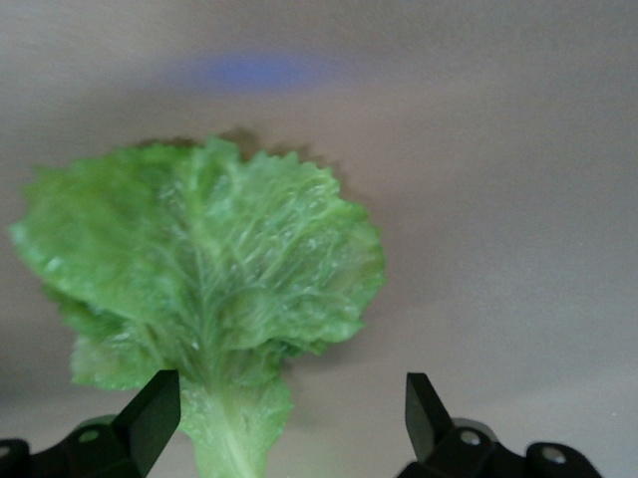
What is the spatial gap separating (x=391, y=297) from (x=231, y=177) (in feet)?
0.288

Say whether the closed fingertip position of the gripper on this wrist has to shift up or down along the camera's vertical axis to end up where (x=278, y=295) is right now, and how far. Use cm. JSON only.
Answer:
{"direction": "up", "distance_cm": 4.1}

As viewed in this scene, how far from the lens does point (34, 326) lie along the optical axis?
14.9 cm

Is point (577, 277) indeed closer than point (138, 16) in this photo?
No

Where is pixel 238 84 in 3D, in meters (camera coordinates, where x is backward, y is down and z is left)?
(-0.110, -0.045, 0.024)

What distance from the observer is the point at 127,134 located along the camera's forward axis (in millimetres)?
113

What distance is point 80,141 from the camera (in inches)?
4.45

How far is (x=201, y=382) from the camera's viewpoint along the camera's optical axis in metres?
0.144

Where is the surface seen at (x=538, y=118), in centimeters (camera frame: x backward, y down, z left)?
(-12.7, -4.1, -7.2)

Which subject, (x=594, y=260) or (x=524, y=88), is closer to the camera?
(x=524, y=88)

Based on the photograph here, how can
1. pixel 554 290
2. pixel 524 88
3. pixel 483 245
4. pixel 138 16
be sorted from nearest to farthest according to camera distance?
pixel 138 16
pixel 524 88
pixel 483 245
pixel 554 290

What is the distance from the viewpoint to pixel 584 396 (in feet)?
0.756

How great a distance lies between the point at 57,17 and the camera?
0.096 metres

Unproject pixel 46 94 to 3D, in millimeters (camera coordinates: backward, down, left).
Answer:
(-105, -40, 76)

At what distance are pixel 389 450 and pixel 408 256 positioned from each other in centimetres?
15.1

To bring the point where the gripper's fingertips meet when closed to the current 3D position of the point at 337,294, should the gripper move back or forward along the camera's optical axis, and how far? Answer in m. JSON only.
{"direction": "back", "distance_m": 0.025}

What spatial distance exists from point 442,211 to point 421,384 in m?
0.063

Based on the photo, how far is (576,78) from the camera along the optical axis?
121 millimetres

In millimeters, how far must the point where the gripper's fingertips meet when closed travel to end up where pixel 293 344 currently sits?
25

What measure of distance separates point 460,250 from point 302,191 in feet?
0.237

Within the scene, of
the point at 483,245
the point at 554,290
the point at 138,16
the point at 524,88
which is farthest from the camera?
the point at 554,290

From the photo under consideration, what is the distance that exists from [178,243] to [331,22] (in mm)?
77

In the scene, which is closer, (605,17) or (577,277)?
(605,17)

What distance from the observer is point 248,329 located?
0.135 meters

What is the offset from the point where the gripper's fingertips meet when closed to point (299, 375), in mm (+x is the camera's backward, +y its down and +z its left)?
(-22, 6, 0)

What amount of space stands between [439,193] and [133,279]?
106 millimetres

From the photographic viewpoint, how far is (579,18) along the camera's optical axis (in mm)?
111
